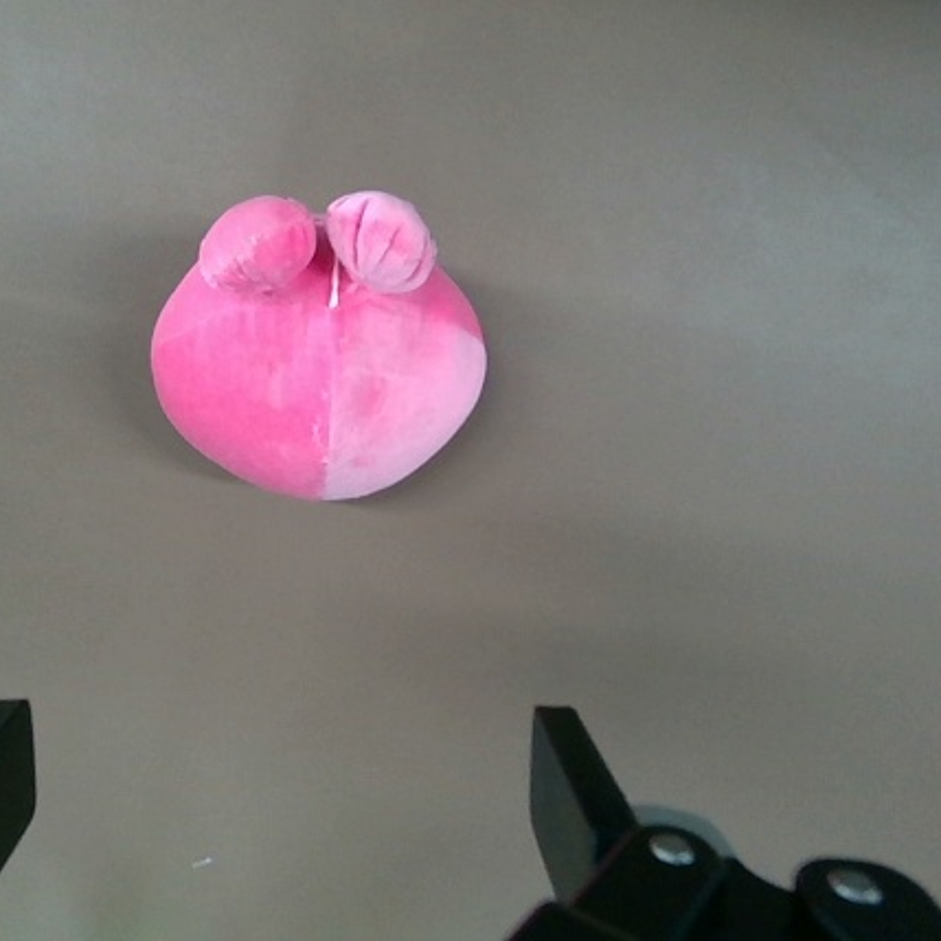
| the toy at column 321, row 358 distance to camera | 16.6 in. |
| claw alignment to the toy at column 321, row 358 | 0.0 in right and 2.3 in up. |
